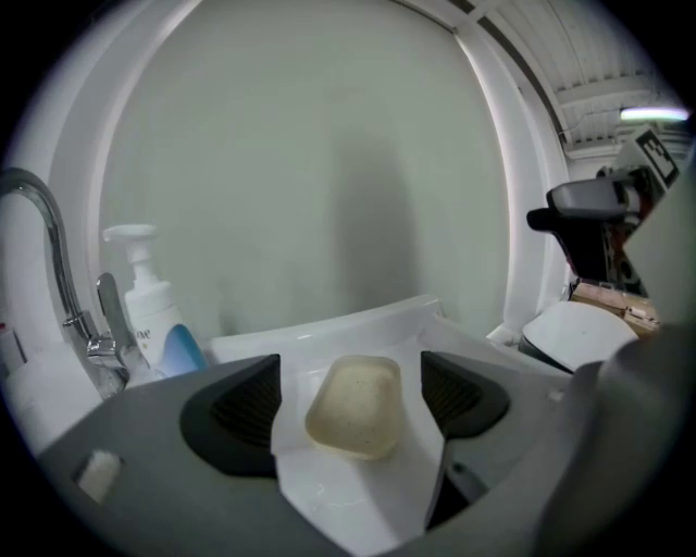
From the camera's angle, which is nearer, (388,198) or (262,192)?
(262,192)

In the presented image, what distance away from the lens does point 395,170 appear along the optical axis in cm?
35.0

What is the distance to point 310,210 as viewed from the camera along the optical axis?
0.305 meters

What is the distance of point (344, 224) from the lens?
0.332m

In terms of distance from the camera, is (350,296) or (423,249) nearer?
(350,296)

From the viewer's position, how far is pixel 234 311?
28.3 cm

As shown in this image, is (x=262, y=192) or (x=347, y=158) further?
(x=347, y=158)

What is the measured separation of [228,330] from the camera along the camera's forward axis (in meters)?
0.282

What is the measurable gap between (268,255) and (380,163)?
0.320m

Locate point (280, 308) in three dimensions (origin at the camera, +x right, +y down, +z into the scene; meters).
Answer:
(-0.142, 0.066, 0.314)

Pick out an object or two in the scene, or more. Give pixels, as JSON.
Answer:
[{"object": "blue label", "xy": [183, 353]}]

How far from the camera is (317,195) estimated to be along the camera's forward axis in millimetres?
304

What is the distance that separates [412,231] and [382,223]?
9.1 centimetres

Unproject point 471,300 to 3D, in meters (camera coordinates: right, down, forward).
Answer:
(0.458, 0.094, 0.532)

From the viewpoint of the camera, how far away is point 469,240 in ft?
1.571

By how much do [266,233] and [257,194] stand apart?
0.079 m

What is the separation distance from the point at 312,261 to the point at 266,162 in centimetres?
21.9

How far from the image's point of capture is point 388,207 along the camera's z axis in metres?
0.360
